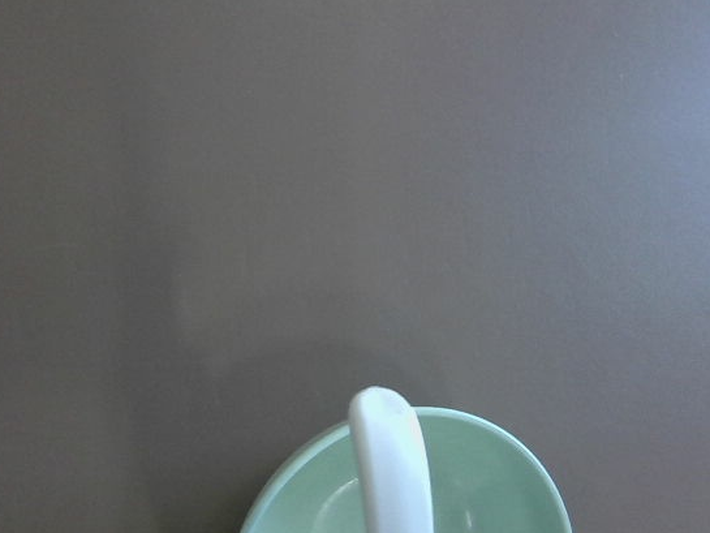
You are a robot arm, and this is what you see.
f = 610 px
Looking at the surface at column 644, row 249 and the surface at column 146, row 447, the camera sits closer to the surface at column 146, row 447.
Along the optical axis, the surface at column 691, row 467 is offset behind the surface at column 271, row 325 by 6 cm.
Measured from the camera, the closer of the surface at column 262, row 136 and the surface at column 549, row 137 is the surface at column 262, row 136.
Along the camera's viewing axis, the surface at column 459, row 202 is 28 cm out.
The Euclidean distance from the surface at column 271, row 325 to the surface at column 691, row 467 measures 23 cm.
